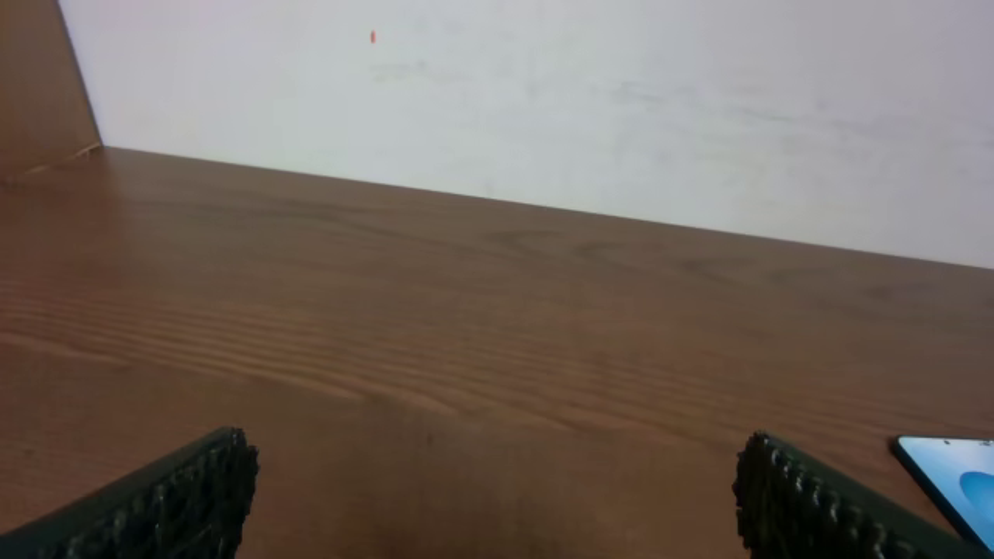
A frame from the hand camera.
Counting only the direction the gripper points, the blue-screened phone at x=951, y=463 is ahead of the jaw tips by 0.161 m.
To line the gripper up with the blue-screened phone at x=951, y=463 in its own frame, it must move 0.170 m down.
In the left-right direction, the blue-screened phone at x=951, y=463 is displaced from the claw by 0.284 m to the right.
